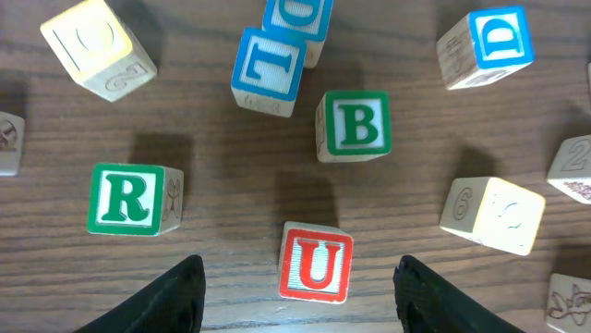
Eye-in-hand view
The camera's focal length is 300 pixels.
gripper advance needed to reach the yellow-topped cube at pixel 99,51 (inches) ... 3
TCP lateral offset to the yellow-topped cube at pixel 99,51 (inches; positive means right) ... -3
the green-topped cube at pixel 136,191 side-to-side offset from the jaws (inches; count right as positive) ... -3
